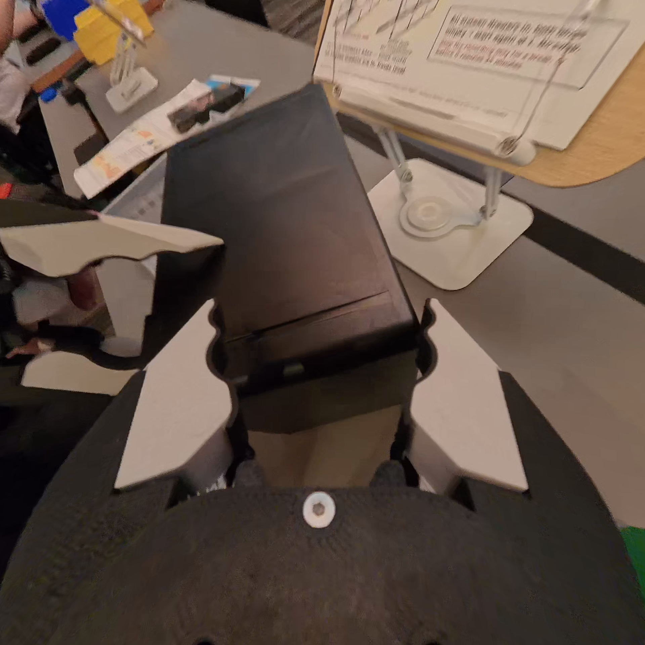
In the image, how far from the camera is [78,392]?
0.539ft

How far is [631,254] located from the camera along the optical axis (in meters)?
0.315

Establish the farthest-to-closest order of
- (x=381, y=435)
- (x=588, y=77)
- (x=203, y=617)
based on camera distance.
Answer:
(x=381, y=435), (x=588, y=77), (x=203, y=617)

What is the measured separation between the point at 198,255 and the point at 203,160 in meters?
0.106

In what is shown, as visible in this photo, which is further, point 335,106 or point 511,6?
point 335,106

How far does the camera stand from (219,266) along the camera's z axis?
7.02 inches

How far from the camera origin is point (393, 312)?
13.5cm

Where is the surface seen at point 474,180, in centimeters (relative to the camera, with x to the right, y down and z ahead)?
(23.3, -21.7, 41.3)

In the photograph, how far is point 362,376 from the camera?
15.5cm

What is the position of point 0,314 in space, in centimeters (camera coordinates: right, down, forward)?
(-16.4, -0.4, 13.8)

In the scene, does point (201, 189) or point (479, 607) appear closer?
point (479, 607)

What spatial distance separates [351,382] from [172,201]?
20.5cm

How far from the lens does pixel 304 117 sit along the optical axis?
8.70 inches

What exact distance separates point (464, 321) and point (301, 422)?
232 millimetres

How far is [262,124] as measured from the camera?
233 millimetres

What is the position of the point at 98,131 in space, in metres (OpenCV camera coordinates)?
(-0.713, -0.609, 0.861)

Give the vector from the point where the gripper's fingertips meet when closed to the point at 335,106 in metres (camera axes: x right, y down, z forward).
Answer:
(0.014, -0.235, 0.161)

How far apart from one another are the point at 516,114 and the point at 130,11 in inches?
62.53

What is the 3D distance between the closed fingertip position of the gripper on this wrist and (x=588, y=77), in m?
0.232

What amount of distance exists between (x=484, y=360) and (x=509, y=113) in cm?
23.0

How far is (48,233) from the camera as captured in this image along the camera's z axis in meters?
0.135

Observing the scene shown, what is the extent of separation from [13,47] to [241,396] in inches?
103.90

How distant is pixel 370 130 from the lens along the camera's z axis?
524mm

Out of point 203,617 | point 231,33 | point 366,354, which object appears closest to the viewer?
point 203,617

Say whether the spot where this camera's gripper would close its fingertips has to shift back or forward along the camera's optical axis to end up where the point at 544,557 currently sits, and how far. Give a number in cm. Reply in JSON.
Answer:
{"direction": "back", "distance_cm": 10.5}

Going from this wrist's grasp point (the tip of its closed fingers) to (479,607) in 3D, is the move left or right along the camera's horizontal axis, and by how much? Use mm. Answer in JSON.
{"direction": "right", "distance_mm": 22}

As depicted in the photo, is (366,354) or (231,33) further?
(231,33)
